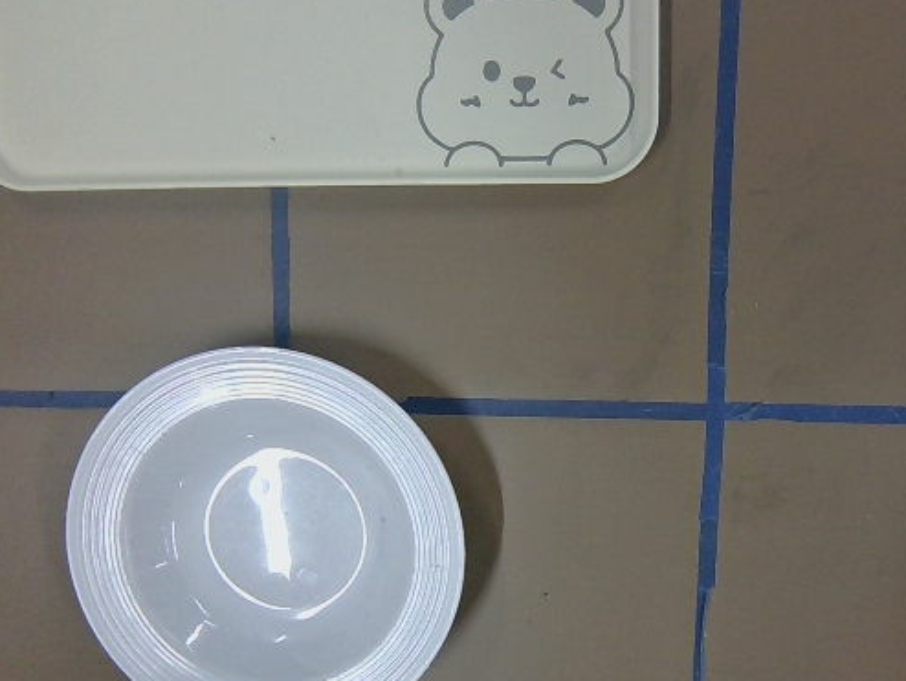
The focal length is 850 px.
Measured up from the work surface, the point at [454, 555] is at three centimetres.
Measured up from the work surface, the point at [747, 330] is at zero centimetres.
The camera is forty-eight centimetres above the work surface.
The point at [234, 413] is two centimetres above the work surface.
